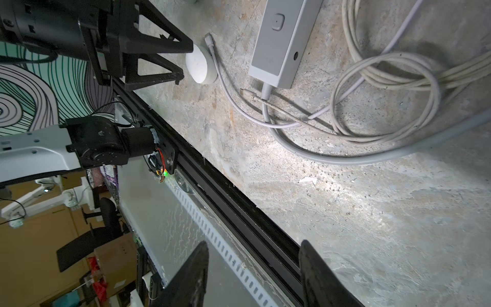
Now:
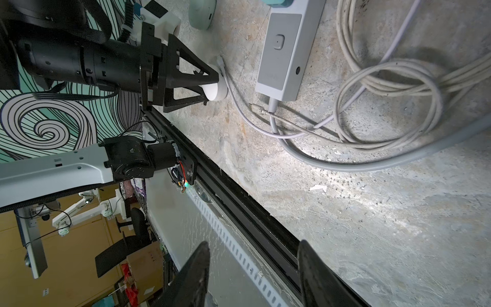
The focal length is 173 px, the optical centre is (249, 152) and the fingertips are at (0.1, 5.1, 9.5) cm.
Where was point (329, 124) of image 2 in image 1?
[323, 115]
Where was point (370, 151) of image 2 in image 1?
[363, 145]
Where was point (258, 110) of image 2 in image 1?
[250, 96]
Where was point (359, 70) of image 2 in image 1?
[361, 60]
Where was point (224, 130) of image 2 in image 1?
[210, 116]
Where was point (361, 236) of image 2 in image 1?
[347, 228]
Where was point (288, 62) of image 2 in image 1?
[287, 45]
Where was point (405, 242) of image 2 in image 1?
[389, 234]
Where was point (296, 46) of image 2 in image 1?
[296, 28]
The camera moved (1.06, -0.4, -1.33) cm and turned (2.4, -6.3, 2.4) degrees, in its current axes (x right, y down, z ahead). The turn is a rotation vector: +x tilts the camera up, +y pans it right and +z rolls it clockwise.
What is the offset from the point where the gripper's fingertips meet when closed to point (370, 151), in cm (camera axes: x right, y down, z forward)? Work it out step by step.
In image 1: (363, 145)
Lens distortion: small
Corrected for the turn = (363, 145) rotated by (-2.4, 6.3, -2.4) degrees = (392, 146)
Shift in x = 392 - 370 = 22 px
Pixels from centre = 392 - 249 = 143 px
Depth = (focal length · move right - pixels from centre · move ahead) / shift = (173 · 1.06 - 143 · (-1.33)) / 22 = (183.38 - (-190.19)) / 22 = 373.57 / 22 = 17.0 cm
Right of the camera = (x - centre x) · depth / focal length = (370 - 249) · 17.0 / 173 = 11.9 cm
Down from the camera = (y - centre y) · depth / focal length = (151 - 152) · 17.0 / 173 = -0.1 cm
From the fingertips = (right, down, depth) - fingertips = (11.9, -0.1, 17.0) - (0.1, 5.1, 9.5) = (11.8, -5.2, 7.5) cm
Would closing now pinch that exact spot? no
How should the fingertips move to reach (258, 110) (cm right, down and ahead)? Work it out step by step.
In image 1: (250, 96)
Lens distortion: small
Corrected for the turn = (250, 96) rotated by (-2.4, 6.3, -2.4) degrees = (267, 103)
Shift in x = 267 - 258 = 9 px, too small to triangulate
Estimated depth ≈ 25.0 cm
Right of the camera ≈ 1.3 cm
Down from the camera ≈ -5.6 cm
From the fingertips = (right, down, depth) - fingertips = (1.3, -5.6, 25.0) - (0.1, 5.1, 9.5) = (1.2, -10.7, 15.5) cm
Would closing now pinch that exact spot? no
